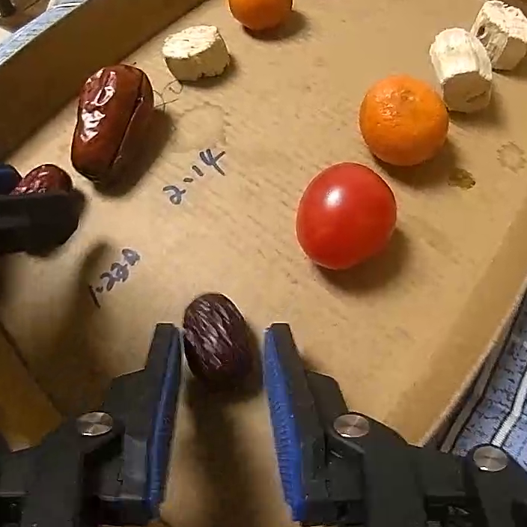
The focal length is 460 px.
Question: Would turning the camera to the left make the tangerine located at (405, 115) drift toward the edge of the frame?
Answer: yes

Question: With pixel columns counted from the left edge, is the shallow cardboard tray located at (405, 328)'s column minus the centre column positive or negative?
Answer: positive

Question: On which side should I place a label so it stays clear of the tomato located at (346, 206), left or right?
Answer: left

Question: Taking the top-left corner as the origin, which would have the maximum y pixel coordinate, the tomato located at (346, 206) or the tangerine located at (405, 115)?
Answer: the tomato

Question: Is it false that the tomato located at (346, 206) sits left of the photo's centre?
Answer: yes

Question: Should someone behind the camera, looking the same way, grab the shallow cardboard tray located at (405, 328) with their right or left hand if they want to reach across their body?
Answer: left

